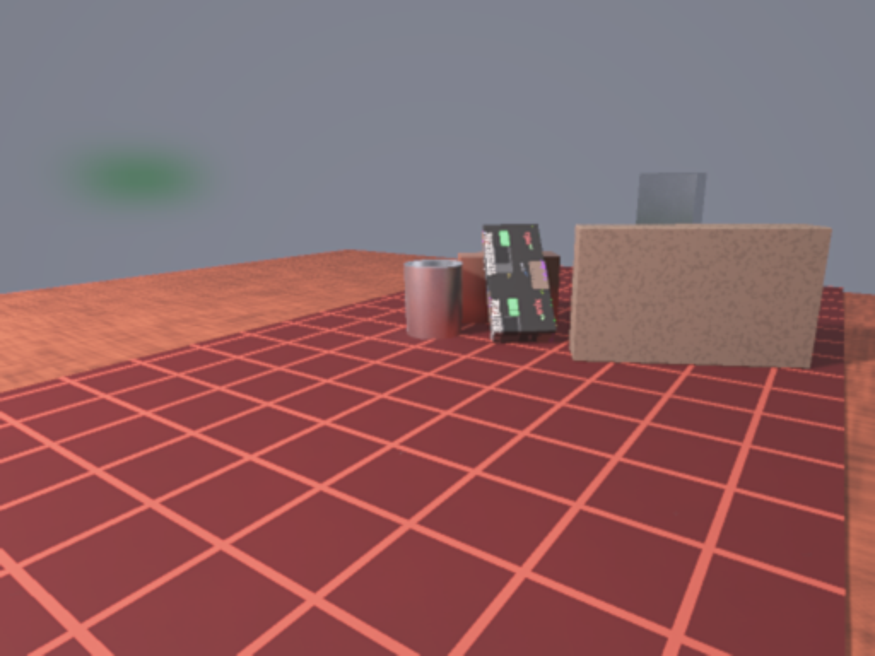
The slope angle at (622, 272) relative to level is 90°.
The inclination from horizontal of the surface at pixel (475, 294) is 90°.
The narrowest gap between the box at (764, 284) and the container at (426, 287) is 3.0 inches.
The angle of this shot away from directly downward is 76°.
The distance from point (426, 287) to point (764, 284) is 7.7 inches.
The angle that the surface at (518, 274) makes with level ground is 42°.
